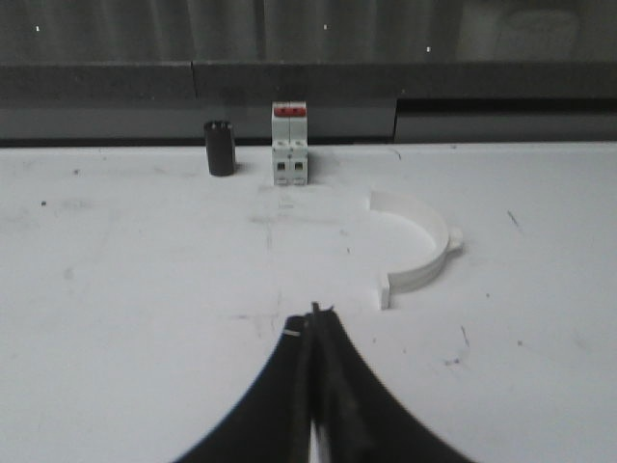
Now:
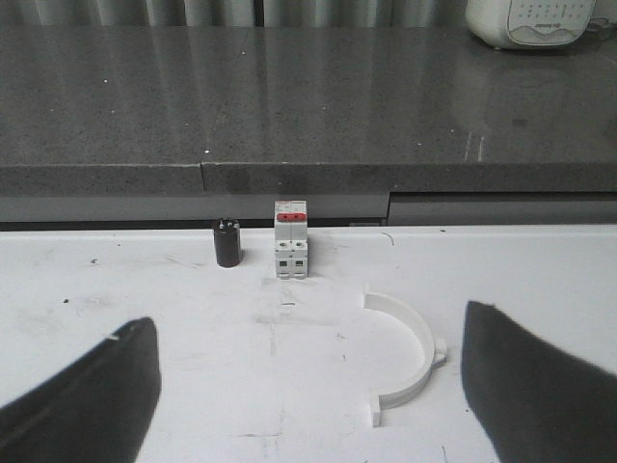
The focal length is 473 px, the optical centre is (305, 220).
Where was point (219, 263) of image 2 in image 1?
[211, 171]
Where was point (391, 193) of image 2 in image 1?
[399, 102]
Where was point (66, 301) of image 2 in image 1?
[43, 204]
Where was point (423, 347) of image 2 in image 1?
[435, 240]
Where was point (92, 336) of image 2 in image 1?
[69, 232]
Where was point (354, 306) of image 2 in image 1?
[359, 208]
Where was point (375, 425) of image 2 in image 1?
[384, 308]
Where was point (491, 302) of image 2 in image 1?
[506, 205]
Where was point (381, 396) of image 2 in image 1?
[390, 275]
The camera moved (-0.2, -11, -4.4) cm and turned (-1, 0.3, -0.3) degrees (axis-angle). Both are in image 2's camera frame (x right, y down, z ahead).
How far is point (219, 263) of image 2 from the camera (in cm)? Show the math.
In image 1: (211, 171)
Lens distortion: small
Corrected for the turn = (211, 171) rotated by (1, -0.3, 0.3) degrees = (209, 162)
Shift in y = 162 - 263 = -101 px
Pixels from centre = 162 - 220 = -58 px
Depth = (focal length * move down - pixels from centre * move ahead) / shift = (473 * (-11) - (-58) * (-4.4)) / (-101) = (-5203 - 255.2) / (-101) = -5458.2 / (-101) = 54.0 cm
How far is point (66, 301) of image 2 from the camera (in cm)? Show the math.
In image 1: (43, 204)
Lens distortion: small
Corrected for the turn = (43, 204) rotated by (1, -0.3, 0.3) degrees = (40, 194)
Shift in y = 194 - 301 = -107 px
Pixels from centre = 194 - 220 = -26 px
Depth = (focal length * move down - pixels from centre * move ahead) / shift = (473 * (-11) - (-26) * (-4.4)) / (-107) = (-5203 - 114.4) / (-107) = -5317.4 / (-107) = 49.7 cm
